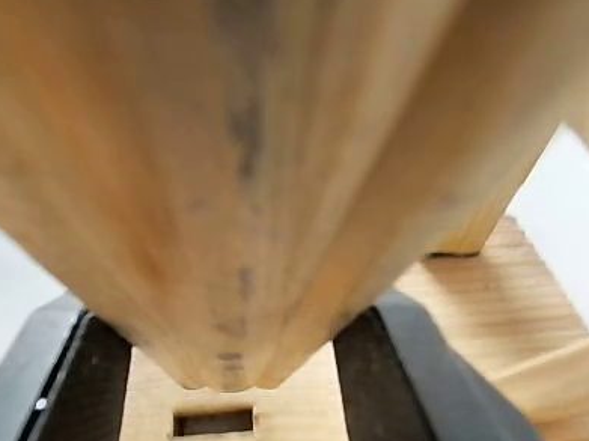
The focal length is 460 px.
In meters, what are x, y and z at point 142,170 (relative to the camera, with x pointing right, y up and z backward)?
(-0.014, 0.005, -0.043)

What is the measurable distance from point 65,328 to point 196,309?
2.1 centimetres

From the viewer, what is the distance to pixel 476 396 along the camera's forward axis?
0.202 feet

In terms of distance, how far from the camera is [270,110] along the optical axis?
0.039 m

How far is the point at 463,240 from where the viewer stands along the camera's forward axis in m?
0.247

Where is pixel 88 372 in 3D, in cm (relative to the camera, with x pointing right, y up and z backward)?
(-3.1, -2.3, -6.5)

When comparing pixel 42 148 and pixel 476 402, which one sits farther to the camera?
pixel 476 402

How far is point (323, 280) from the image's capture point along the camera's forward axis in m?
0.062

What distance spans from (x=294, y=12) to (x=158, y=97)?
12mm

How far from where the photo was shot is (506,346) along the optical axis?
0.218 metres

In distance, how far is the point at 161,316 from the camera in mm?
68

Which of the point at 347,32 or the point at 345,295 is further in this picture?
the point at 345,295

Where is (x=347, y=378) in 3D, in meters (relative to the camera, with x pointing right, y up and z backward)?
(0.010, -0.029, -0.083)

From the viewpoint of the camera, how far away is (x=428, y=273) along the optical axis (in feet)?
0.797

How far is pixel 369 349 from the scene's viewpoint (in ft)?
0.242

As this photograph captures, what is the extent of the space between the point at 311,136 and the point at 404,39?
0.41 inches

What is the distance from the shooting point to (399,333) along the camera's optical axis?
7.0cm

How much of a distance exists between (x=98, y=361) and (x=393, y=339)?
0.046 meters

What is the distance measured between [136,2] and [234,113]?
1.1 cm

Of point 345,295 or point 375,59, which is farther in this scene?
point 345,295
